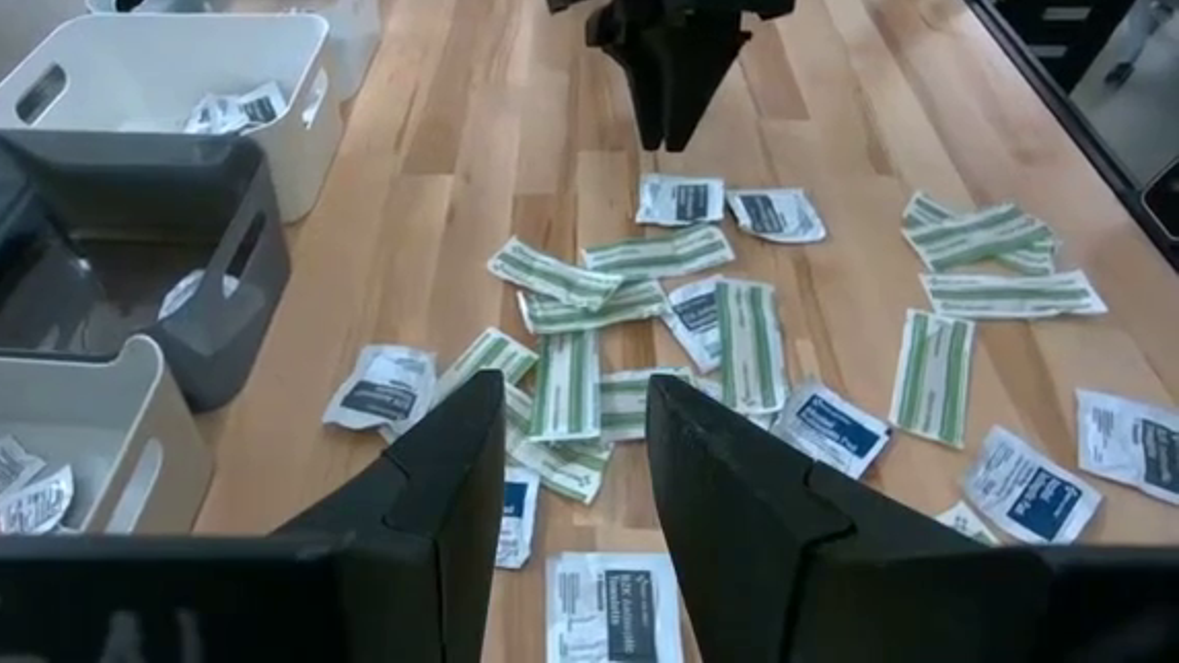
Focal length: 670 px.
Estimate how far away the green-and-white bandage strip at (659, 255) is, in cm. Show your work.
Real size ≈ 8.6 cm
Opposite edges: (593, 269), (726, 243)
Size in pixels = √((726 − 593)² + (269 − 243)²) = 136 px
Distance from the camera = focal length × real size ÷ size in pixels = 670 × 8.6 ÷ 136 = 42.4 cm
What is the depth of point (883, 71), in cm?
54.3
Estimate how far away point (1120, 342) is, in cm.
36.1
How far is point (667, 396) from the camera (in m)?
0.096
